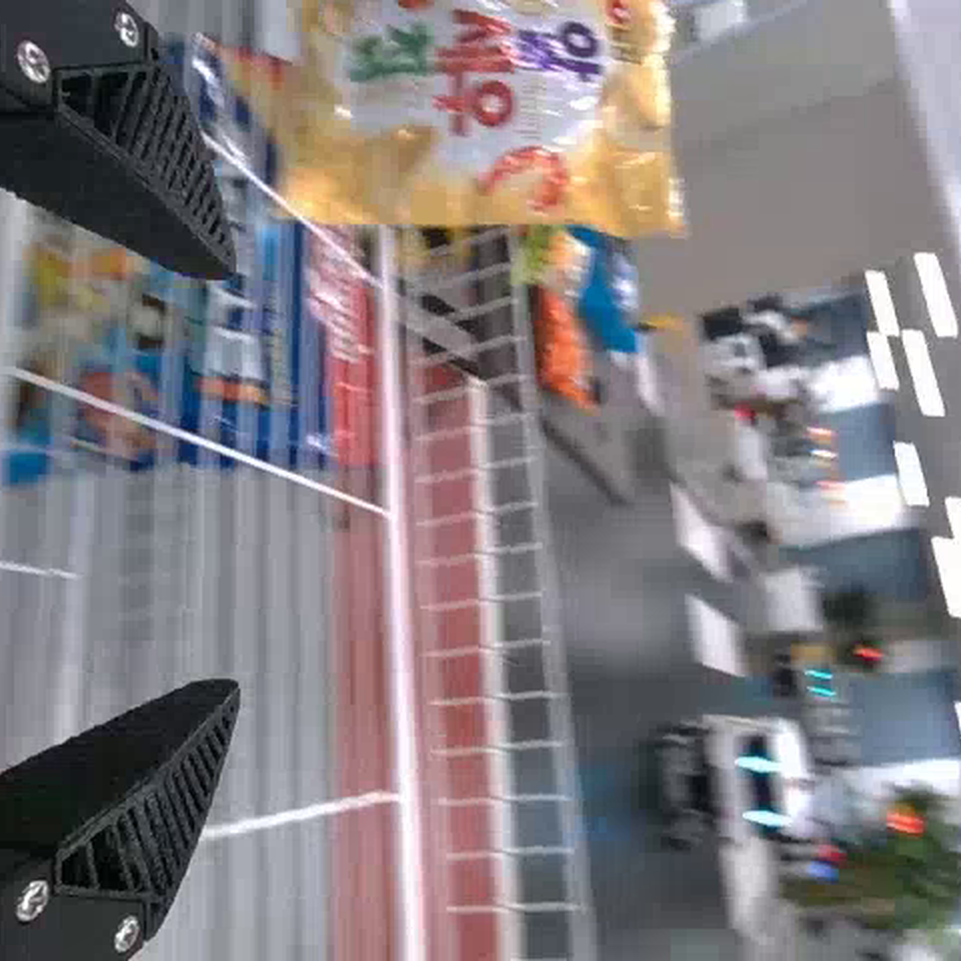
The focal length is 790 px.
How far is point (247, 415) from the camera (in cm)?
45.5
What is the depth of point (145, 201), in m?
0.123
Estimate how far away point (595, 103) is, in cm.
47.3
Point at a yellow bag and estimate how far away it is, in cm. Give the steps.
Pixel: (425, 111)
Edges: (263, 118), (669, 118)
Size in the image = 669 − 263 = 406 px
True size ≈ 25.2 cm
Depth = focal length × true size / size in the image = 790 × 25.2 / 406 = 49.0 cm
